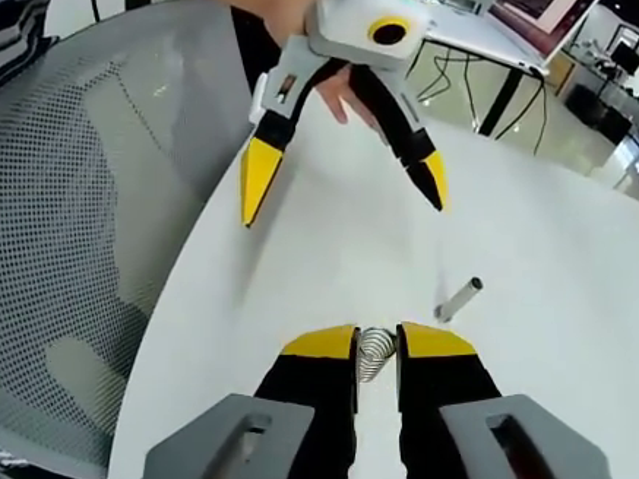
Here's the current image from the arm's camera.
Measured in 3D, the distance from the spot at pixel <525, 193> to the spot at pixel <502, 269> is 0.176 metres.
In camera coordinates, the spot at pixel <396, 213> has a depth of 0.313 metres.
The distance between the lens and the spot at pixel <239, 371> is 0.199 metres.
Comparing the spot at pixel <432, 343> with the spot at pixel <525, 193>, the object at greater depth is the spot at pixel <525, 193>.
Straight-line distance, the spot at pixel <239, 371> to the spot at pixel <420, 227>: 0.222 metres.
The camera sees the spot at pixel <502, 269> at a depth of 0.289 metres.
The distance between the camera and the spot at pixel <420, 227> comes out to 0.308 metres.
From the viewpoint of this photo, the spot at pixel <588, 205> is 0.405 metres away.
